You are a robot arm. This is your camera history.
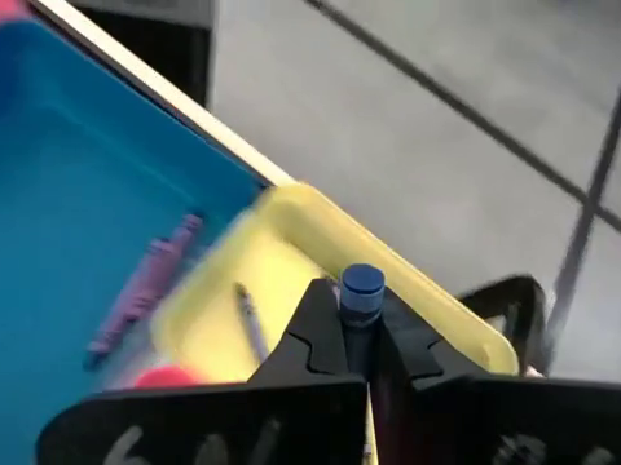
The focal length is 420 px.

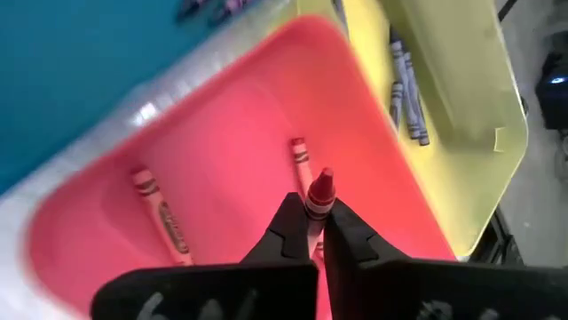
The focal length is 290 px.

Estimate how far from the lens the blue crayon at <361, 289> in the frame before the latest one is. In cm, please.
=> ~8.4 centimeters
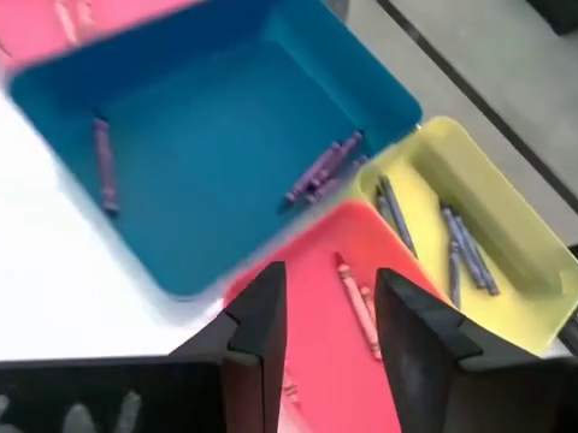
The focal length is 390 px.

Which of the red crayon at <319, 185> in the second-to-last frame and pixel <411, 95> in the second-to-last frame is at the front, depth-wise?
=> the red crayon at <319, 185> in the second-to-last frame
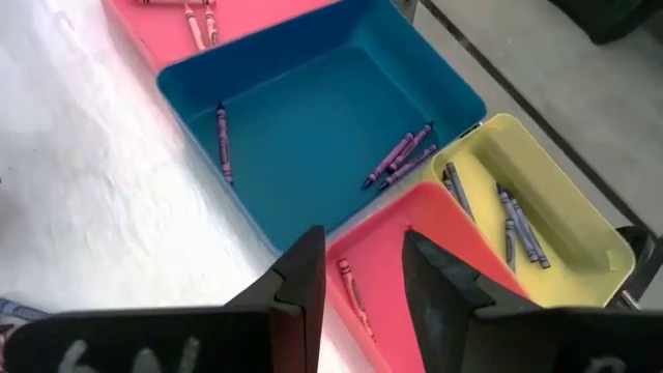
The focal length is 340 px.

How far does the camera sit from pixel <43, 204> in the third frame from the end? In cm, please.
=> ~11.7 centimeters
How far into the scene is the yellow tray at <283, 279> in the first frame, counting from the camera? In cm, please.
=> ~29.6 centimeters
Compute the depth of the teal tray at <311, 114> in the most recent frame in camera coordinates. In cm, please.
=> ~36.0 centimeters
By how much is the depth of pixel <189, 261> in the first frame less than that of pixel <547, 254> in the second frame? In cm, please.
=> 200.1 centimeters
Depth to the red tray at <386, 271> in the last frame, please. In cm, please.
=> ~30.7 centimeters
